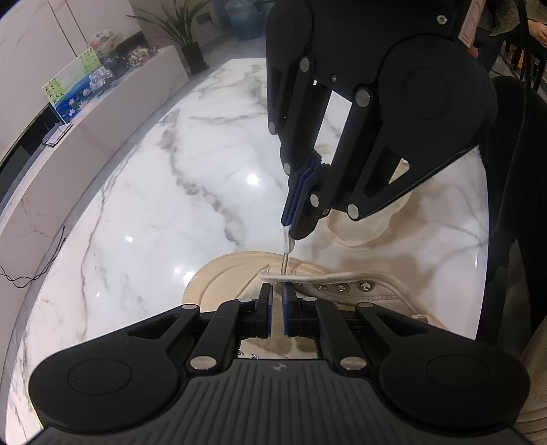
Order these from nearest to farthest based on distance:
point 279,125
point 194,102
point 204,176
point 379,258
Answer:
point 279,125, point 379,258, point 204,176, point 194,102

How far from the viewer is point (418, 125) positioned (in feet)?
0.231

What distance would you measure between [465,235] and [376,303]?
0.563ft

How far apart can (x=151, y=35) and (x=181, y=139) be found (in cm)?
152.8

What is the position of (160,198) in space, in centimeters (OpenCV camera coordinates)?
(-16.6, -4.2, 33.0)

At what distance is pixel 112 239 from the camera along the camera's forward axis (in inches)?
12.25

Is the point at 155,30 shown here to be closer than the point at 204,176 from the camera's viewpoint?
No

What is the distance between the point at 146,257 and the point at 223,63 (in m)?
1.707

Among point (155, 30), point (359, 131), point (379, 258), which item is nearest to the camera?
point (359, 131)

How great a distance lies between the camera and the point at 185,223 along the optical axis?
0.299 m

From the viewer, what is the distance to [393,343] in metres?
0.063

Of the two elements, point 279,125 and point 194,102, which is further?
point 194,102

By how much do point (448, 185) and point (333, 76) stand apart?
0.246m

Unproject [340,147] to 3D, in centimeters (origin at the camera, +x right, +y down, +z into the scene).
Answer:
(2.7, -3.5, 10.5)

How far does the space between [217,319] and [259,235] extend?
182 mm

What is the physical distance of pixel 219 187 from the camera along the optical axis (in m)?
0.318

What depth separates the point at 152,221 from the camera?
31.1 centimetres

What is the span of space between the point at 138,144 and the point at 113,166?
931 mm

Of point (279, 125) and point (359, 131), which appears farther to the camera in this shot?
point (279, 125)

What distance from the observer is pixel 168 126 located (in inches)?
16.91

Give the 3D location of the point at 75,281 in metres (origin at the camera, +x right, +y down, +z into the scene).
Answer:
(-0.306, 0.081, 0.287)

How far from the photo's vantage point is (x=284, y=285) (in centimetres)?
14.8

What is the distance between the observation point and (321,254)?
0.812ft
